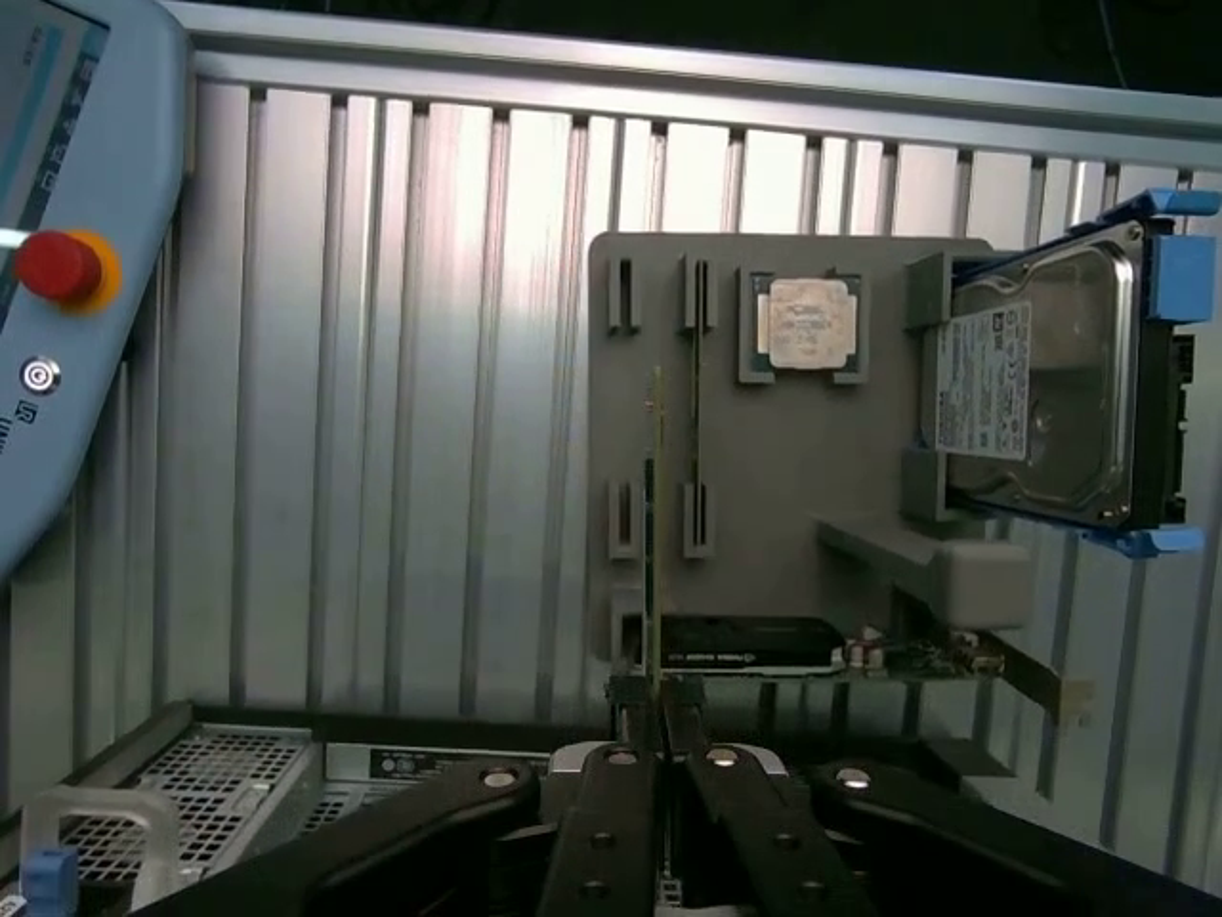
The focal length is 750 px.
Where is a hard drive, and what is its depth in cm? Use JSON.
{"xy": [1054, 411], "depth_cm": 27.2}
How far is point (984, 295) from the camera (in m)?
0.320
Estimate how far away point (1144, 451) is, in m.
0.241
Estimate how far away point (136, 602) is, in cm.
38.0
